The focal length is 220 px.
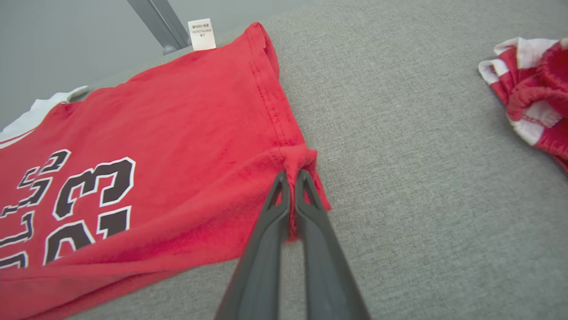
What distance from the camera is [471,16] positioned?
7.93 inches

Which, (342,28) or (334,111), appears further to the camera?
(342,28)

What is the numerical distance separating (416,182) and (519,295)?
0.074 meters

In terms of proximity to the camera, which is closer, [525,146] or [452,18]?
[525,146]

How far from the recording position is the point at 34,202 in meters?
0.188

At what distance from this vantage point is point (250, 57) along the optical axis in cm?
21.3

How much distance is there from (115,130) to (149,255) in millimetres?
135

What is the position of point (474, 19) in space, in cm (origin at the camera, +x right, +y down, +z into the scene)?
(18.4, -13.1, 19.8)

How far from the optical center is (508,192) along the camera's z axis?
0.124 meters

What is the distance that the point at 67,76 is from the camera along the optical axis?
21.80 inches

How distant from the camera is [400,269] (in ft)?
0.389

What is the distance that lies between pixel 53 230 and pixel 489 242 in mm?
305

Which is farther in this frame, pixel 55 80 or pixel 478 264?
pixel 55 80

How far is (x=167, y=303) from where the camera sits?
0.134 meters

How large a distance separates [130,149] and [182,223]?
0.344ft

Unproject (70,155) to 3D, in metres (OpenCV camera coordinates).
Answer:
(-0.203, -0.002, 0.206)

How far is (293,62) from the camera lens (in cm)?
21.5
